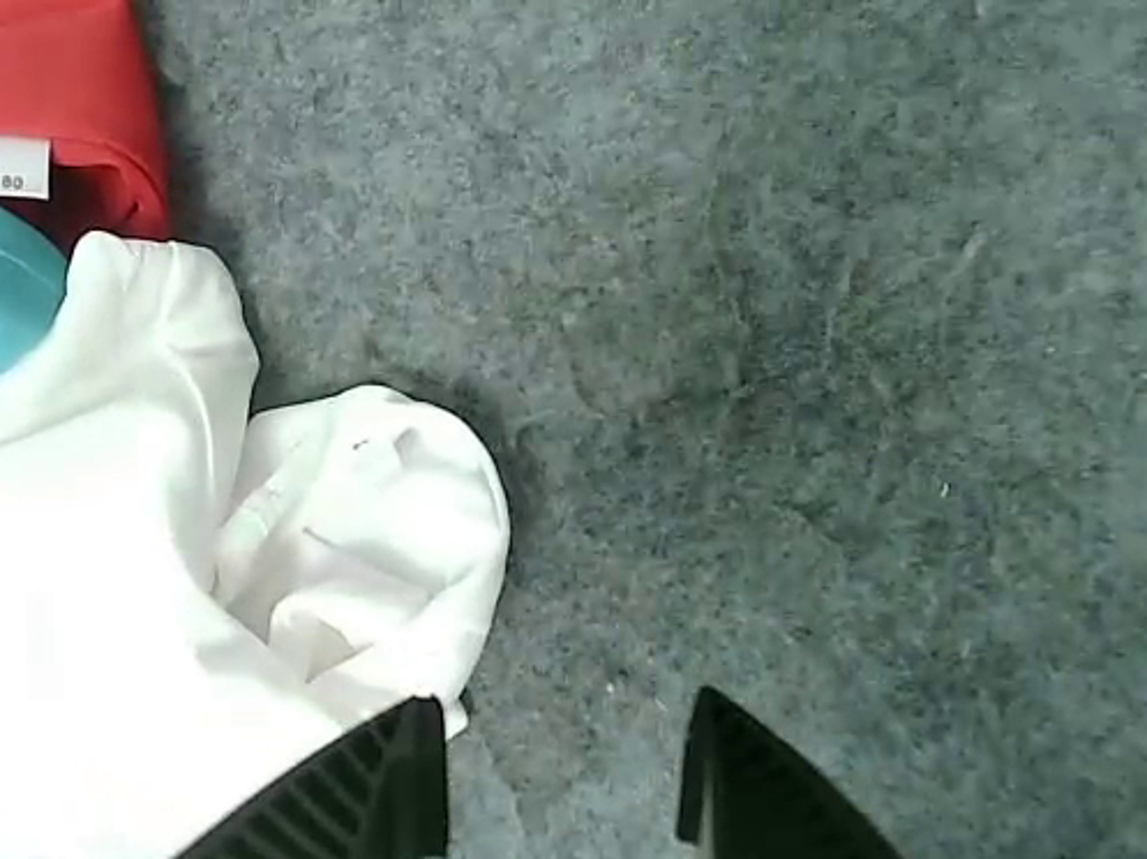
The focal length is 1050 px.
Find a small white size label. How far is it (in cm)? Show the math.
Pixel: (12, 165)
Opposite edges: (14, 196), (17, 136)
Apparent size = √((17 − 14)² + (196 − 136)²) = 60 px
Physical size ≈ 1.2 cm
Depth = focal length × physical size / apparent size = 1050 × 1.2 / 60 = 21.0 cm
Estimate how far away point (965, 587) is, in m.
0.211
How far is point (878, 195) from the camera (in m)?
0.207
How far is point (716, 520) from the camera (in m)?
0.219
